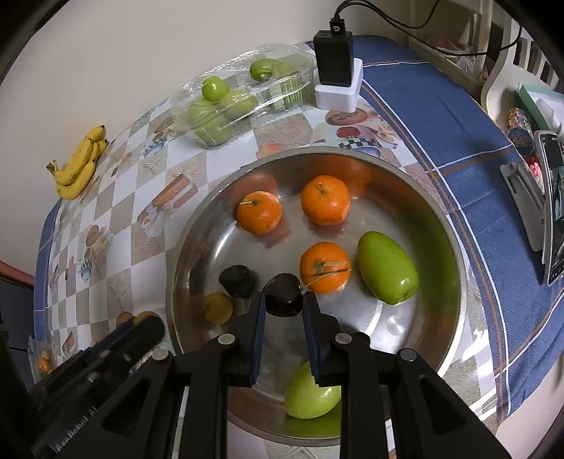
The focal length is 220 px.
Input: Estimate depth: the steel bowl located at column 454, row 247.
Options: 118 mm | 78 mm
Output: 118 mm
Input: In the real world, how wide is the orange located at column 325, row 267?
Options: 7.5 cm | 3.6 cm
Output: 3.6 cm
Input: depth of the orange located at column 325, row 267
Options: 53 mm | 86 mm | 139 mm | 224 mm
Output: 139 mm
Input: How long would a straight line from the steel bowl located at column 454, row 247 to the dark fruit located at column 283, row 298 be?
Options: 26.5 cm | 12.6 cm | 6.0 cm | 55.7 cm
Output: 12.6 cm
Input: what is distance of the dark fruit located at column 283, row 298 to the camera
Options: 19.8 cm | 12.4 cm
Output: 12.4 cm
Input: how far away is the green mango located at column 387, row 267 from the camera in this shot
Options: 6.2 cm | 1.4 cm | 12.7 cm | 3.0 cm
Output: 12.7 cm
